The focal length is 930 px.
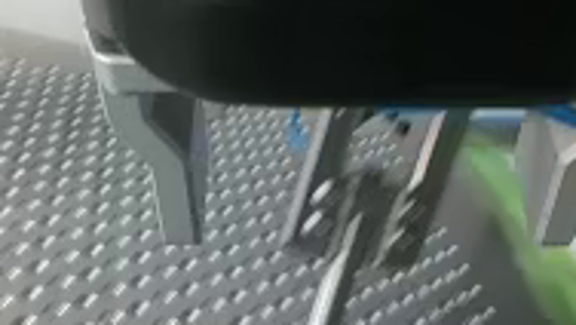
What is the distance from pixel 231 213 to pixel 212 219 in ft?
0.051

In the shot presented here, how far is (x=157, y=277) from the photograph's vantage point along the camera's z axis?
0.381 metres

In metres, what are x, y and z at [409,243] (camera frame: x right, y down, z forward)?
(0.027, 0.018, 0.206)

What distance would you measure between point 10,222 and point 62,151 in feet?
0.280

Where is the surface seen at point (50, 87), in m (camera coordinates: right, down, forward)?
(-0.140, -0.044, 0.551)

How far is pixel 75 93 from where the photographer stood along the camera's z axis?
0.554m

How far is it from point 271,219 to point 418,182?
263 mm

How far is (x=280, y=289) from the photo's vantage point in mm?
397

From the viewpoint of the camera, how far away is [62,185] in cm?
43.9

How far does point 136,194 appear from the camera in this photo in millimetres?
447

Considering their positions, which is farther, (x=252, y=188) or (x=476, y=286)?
(x=252, y=188)

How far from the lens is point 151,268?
38.6 centimetres

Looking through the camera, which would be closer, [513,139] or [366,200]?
[366,200]

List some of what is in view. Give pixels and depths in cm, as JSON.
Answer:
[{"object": "clip", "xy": [369, 194], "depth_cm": 20.0}]

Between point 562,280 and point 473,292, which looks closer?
point 473,292

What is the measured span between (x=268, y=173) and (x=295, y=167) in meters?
0.024

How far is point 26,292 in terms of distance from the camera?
13.80 inches

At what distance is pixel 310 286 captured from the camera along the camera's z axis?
16.06 inches
